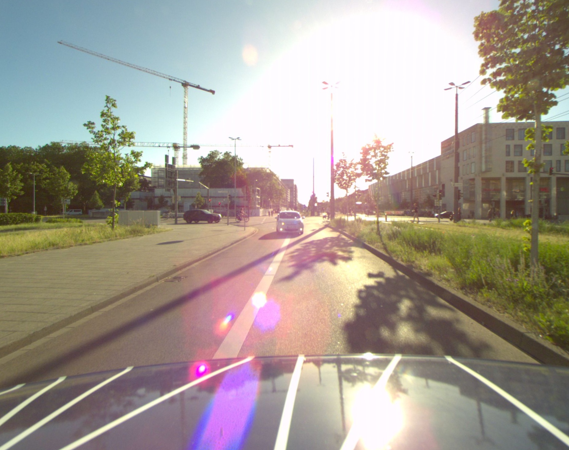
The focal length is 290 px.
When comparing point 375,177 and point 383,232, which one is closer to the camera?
point 383,232

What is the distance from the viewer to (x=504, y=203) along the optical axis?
195 feet

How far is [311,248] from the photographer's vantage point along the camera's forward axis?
1197 cm

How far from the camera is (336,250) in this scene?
11.6 metres

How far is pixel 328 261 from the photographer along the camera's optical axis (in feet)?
30.6

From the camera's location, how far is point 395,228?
1490cm

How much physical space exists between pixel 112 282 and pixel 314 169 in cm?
6138

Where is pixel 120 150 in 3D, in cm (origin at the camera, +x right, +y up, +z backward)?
(-859, 396, -1560)

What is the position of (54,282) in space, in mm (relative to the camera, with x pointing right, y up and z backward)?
(-5043, -1246, -6724)

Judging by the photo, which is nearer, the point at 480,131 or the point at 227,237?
the point at 227,237

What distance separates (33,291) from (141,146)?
12.0 m

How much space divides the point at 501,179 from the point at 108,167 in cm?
7267

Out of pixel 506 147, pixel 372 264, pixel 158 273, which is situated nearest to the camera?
pixel 158 273

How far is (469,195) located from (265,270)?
234ft

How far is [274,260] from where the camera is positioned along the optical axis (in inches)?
377

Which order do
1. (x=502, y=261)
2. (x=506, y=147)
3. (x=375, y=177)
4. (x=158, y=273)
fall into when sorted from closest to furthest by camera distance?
1. (x=502, y=261)
2. (x=158, y=273)
3. (x=375, y=177)
4. (x=506, y=147)

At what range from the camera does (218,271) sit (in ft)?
26.7

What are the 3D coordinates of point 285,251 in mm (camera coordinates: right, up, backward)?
(109, -1055, -11559)

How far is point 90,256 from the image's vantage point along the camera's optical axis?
9.88m

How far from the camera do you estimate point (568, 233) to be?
13562 mm

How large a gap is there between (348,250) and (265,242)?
4.78 m

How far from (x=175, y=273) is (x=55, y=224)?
25976mm

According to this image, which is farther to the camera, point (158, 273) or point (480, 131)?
point (480, 131)
